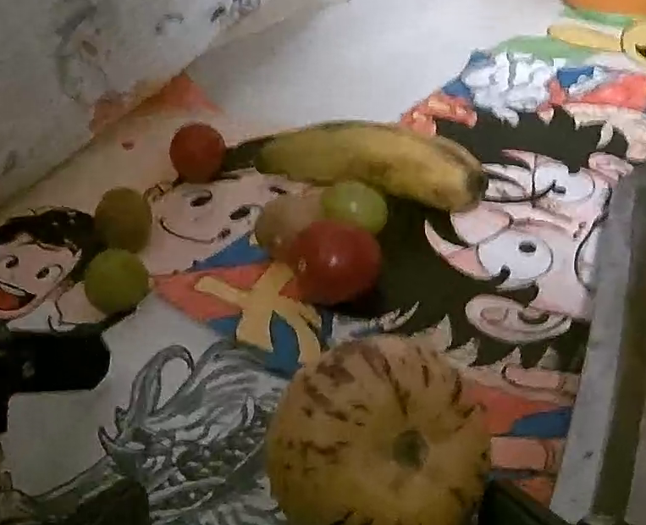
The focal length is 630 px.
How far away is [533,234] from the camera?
24.4 cm

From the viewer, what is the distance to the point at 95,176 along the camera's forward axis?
13.07 inches

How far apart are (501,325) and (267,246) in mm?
95

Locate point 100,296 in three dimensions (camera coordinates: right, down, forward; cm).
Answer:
(-8.6, 1.2, 23.5)

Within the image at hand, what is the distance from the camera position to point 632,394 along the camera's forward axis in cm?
17.0

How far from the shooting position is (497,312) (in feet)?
0.706

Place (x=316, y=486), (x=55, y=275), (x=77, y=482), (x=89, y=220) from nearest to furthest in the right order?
1. (x=316, y=486)
2. (x=77, y=482)
3. (x=55, y=275)
4. (x=89, y=220)

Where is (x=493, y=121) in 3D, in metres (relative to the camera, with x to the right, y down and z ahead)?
(0.090, -0.076, 0.324)

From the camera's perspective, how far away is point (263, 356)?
212mm

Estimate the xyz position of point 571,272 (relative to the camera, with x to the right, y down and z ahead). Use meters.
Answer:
(0.093, 0.002, 0.225)

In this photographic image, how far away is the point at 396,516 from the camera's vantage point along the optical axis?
12.5 cm

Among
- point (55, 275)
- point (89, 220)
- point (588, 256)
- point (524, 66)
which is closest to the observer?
point (588, 256)

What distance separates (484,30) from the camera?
0.437 metres

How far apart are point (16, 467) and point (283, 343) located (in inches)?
4.01

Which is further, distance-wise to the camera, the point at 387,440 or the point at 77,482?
the point at 77,482

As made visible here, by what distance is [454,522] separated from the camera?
0.129m

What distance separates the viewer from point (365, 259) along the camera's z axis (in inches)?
8.54

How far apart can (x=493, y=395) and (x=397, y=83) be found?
0.803ft

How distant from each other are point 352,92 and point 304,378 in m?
0.271

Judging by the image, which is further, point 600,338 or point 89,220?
point 89,220

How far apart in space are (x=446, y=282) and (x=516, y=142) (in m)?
0.112

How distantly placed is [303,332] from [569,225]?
0.118 meters
